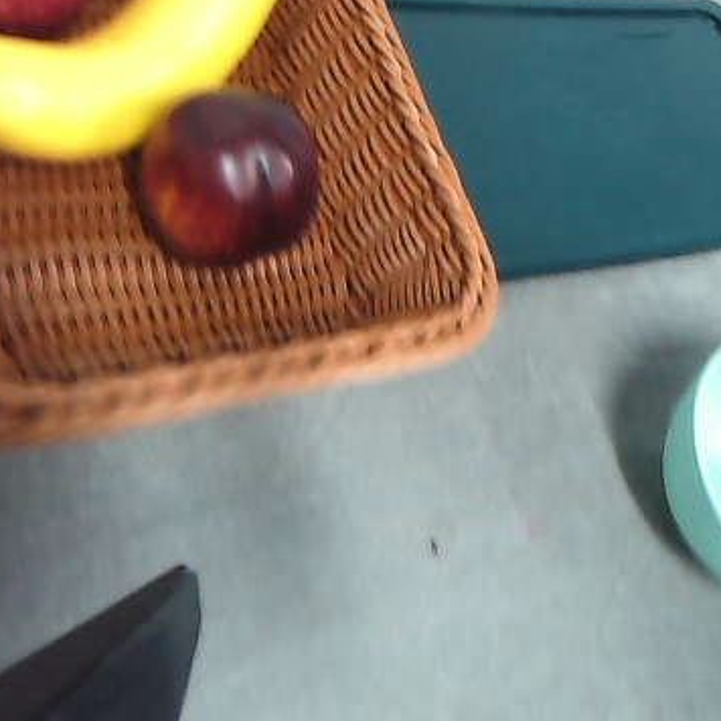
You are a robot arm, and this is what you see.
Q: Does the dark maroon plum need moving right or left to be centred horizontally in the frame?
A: Right
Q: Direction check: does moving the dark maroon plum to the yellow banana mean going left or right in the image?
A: Left
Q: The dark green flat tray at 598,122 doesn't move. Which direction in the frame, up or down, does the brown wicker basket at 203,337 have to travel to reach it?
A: Up
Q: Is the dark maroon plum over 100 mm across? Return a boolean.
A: False
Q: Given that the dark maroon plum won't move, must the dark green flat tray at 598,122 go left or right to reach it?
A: Left
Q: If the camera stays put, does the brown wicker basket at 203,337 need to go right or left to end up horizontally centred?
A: Right
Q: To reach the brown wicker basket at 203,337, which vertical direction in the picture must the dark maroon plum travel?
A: Down
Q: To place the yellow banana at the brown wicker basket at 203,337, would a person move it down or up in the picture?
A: Down
